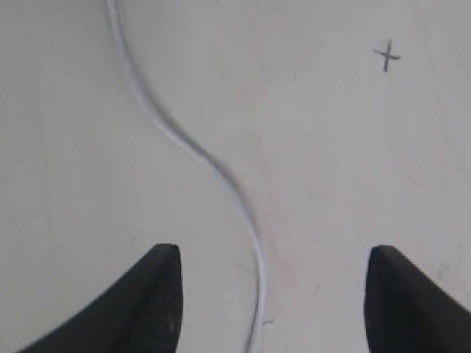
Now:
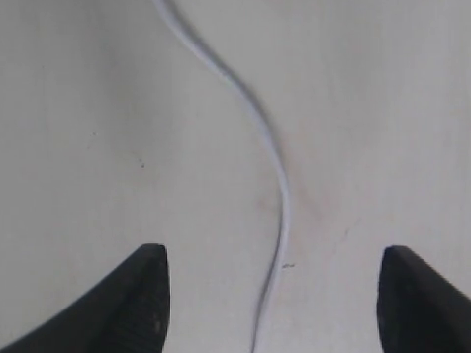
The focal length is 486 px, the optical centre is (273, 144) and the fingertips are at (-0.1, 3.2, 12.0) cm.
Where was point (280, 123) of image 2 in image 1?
[252, 197]
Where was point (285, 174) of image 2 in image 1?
[258, 240]
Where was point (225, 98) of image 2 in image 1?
[202, 176]
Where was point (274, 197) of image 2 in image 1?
[251, 260]
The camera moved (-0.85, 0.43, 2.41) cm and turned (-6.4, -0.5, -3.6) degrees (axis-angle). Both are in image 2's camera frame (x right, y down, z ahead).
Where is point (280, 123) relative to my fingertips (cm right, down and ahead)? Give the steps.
In image 1: (252, 197)
Lens distortion: small
With the camera's turn undone = (252, 197) rotated by (6.4, 0.5, 3.6) degrees = (255, 141)
Shift in x = 255 - 280 = -25 px
Pixels from centre = 255 - 273 = -18 px
Depth = (focal length * move right - pixels from centre * move ahead) / shift = (486 * (-0.85) - (-18) * 2.41) / (-25) = (-413.1 - (-43.38)) / (-25) = -369.72 / (-25) = 14.8 cm
Right of the camera = (x - centre x) * depth / focal length = (280 - 273) * 14.8 / 486 = 0.2 cm
Down from the camera = (y - centre y) * depth / focal length = (123 - 144) * 14.8 / 486 = -0.6 cm
Offset = (right, down, depth) - fingertips = (0.2, -0.6, 14.8) - (-0.1, 3.2, 12.0) = (0.3, -3.8, 2.8) cm
Between the fingers? no
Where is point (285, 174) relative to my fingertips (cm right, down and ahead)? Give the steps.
In image 1: (258, 240)
Lens distortion: small
With the camera's turn undone = (258, 240) rotated by (6.4, 0.5, 3.6) degrees = (258, 184)
Shift in x = 258 - 285 = -27 px
Pixels from centre = 258 - 273 = -15 px
Depth = (focal length * move right - pixels from centre * move ahead) / shift = (486 * (-0.85) - (-15) * 2.41) / (-27) = (-413.1 - (-36.15)) / (-27) = -376.95 / (-27) = 14.0 cm
Right of the camera = (x - centre x) * depth / focal length = (285 - 273) * 14.0 / 486 = 0.3 cm
Down from the camera = (y - centre y) * depth / focal length = (174 - 144) * 14.0 / 486 = 0.9 cm
Offset = (right, down, depth) - fingertips = (0.3, 0.9, 14.0) - (-0.1, 3.2, 12.0) = (0.4, -2.3, 2.0) cm
Between the fingers? no
